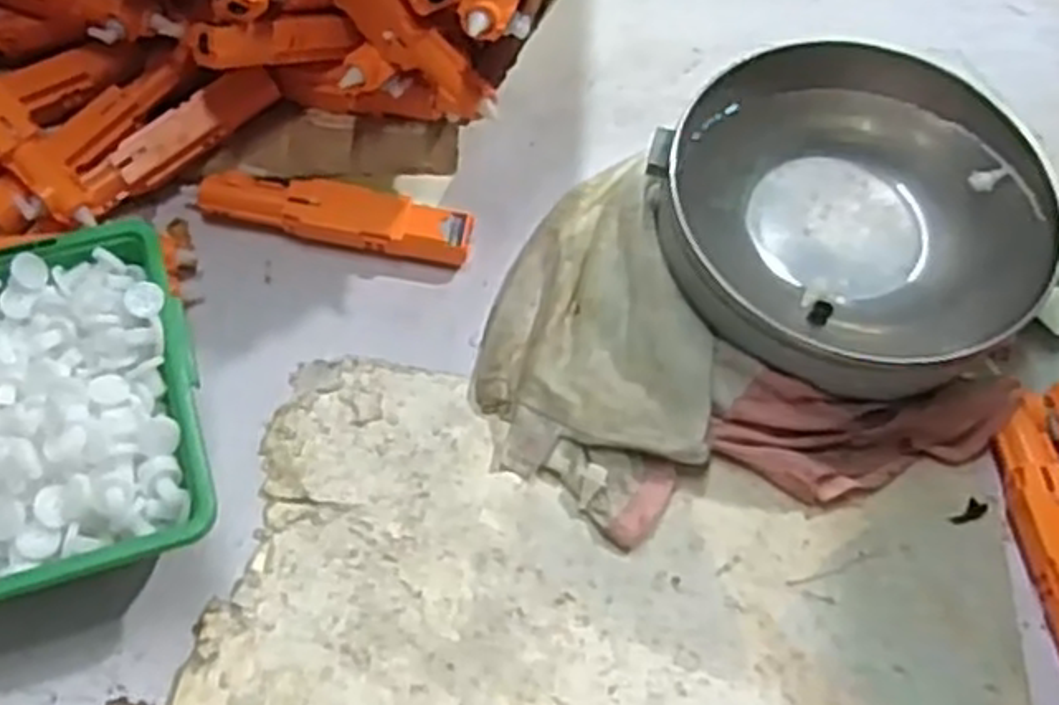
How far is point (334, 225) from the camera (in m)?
0.462
